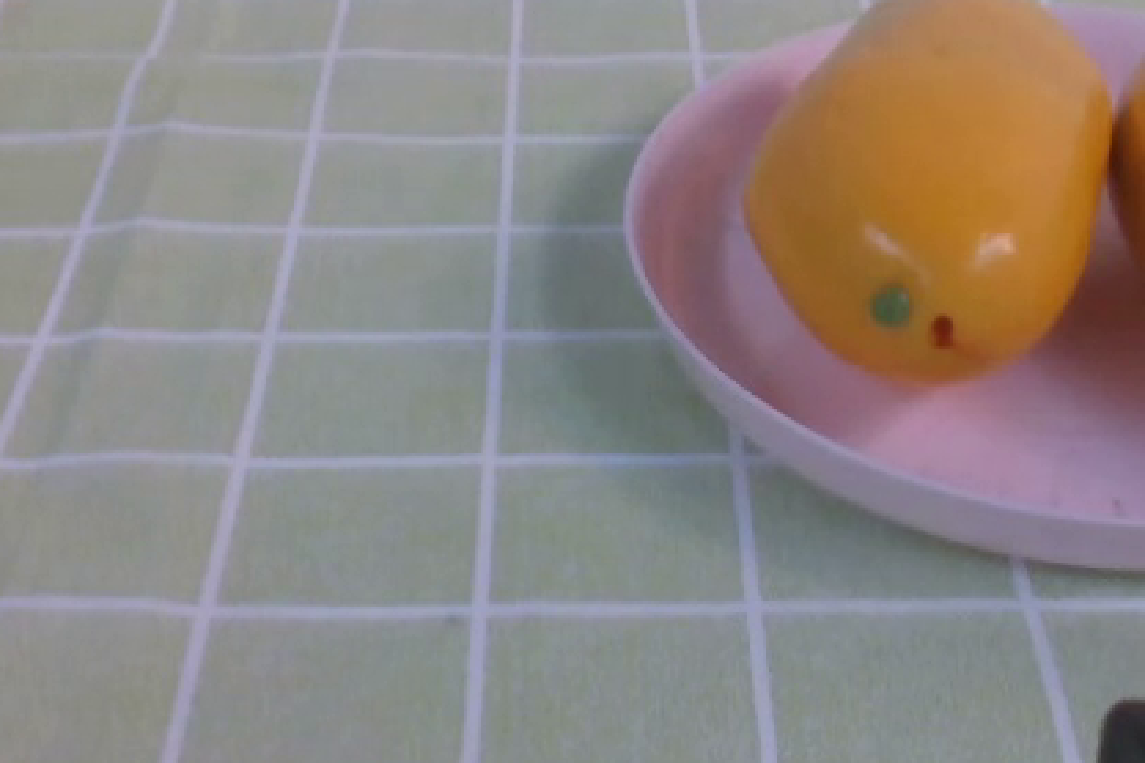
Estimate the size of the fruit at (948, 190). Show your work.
Actual size ≈ 6.6 cm
Opposite edges: (815, 70), (1068, 298)
Apparent size = √((1068 − 815)² + (298 − 70)²) = 341 px
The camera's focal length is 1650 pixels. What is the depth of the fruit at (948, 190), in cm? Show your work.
Distance from the camera = focal length × actual size / apparent size = 1650 × 6.6 / 341 = 31.9 cm
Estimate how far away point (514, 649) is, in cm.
28.7
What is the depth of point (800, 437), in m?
0.298
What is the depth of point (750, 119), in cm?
39.1
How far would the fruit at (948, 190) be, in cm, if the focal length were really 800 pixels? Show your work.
Distance from the camera = focal length × actual size / apparent size = 800 × 6.6 / 341 = 15.5 cm
